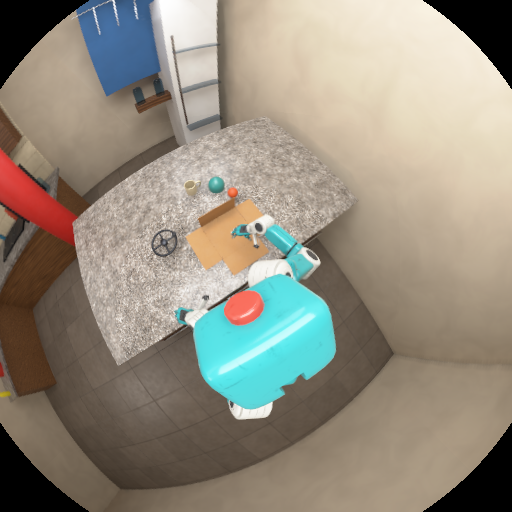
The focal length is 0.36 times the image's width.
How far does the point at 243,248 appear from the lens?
0.93 m

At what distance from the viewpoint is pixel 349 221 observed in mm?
1445

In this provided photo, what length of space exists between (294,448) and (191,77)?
13.501 feet

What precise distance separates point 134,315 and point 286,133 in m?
1.65

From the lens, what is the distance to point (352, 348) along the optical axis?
170.3 centimetres

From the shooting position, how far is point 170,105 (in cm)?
152.7

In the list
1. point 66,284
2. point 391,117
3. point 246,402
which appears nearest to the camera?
point 246,402

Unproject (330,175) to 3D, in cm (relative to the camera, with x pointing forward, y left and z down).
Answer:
(115.3, -53.2, -57.4)

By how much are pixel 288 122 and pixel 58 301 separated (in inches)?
142.95

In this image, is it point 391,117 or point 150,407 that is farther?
point 150,407

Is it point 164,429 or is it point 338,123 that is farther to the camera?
point 164,429

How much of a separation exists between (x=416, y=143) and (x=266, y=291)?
1.13m

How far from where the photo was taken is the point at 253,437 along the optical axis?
132.5 cm

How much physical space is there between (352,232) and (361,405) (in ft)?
6.27

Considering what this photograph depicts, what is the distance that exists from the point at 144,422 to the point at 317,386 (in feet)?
6.81

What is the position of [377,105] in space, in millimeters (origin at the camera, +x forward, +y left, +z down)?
(622, -683, -846)

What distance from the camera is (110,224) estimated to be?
91.9 centimetres

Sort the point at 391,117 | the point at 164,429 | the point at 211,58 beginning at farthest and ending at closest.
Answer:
the point at 164,429 → the point at 211,58 → the point at 391,117

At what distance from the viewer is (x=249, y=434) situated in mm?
1336

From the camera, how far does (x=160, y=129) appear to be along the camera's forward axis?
213.6 centimetres

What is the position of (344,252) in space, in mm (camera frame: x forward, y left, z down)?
(1742, -910, -36)

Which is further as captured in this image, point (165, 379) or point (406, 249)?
point (165, 379)

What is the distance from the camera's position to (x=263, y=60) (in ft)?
3.00
